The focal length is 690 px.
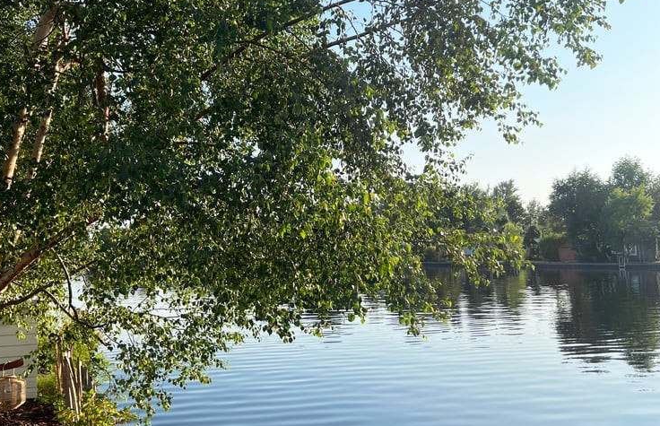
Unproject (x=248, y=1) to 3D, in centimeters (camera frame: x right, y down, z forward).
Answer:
(-82, -213, 696)

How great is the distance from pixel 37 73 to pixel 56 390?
395 inches

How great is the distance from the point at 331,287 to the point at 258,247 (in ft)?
2.82

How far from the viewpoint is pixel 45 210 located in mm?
7759

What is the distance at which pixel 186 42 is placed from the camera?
759 cm

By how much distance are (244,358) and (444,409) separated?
972 cm

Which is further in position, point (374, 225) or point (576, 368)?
point (576, 368)

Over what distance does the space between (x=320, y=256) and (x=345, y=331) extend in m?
25.9

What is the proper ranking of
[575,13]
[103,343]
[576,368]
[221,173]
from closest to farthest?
[221,173], [575,13], [103,343], [576,368]

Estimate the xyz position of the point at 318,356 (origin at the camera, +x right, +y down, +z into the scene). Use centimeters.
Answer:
(-41, 523, 2520)

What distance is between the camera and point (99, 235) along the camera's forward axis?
10867 millimetres

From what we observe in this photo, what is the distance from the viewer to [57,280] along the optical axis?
1059cm

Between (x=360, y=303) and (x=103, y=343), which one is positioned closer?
(x=360, y=303)

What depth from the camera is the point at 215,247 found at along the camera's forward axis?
6.73m

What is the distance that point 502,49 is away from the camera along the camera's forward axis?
8278 millimetres

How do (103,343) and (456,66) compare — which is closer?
(456,66)

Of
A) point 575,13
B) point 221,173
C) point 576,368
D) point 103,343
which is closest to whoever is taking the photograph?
point 221,173

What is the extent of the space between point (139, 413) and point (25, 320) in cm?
470

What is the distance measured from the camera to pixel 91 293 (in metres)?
9.98

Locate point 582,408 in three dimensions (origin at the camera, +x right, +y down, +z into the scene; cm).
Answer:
(630, 488, 1729)

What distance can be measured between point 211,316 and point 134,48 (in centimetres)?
398

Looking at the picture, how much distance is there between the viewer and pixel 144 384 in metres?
10.1

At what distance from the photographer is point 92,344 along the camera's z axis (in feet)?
36.4
